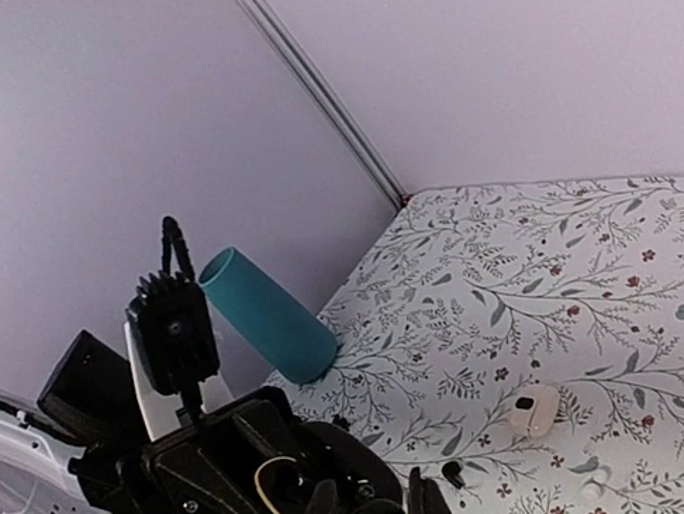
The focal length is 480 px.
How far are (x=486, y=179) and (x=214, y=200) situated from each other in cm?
45.4

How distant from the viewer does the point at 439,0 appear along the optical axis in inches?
22.13

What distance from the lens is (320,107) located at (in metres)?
0.876

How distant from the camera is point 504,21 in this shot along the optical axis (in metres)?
0.526

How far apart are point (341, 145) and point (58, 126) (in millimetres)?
514

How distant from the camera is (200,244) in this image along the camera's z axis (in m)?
0.767

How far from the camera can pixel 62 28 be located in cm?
61.3

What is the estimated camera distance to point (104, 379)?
266 mm

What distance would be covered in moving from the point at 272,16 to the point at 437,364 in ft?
2.133

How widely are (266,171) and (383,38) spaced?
304 mm

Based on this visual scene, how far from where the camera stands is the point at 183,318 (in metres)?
0.206

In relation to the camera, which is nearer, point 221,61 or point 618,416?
point 618,416

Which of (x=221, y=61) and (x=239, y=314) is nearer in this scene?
(x=239, y=314)

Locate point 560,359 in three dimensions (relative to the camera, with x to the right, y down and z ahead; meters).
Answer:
(0.221, 0.105, 0.445)

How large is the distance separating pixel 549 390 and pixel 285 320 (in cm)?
36.0

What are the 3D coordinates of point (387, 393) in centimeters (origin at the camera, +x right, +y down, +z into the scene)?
(5.5, 16.7, 57.0)

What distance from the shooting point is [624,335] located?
1.354 feet

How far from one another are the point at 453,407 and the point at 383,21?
0.540 m

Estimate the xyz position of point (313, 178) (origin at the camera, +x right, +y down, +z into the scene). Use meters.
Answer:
(-0.054, -0.145, 0.876)

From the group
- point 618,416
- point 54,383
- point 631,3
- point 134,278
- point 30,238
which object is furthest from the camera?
point 134,278

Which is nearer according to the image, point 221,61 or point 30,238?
point 30,238

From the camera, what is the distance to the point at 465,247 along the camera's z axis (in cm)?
69.4

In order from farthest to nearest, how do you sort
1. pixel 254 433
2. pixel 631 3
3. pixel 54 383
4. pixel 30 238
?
pixel 30 238 → pixel 631 3 → pixel 54 383 → pixel 254 433
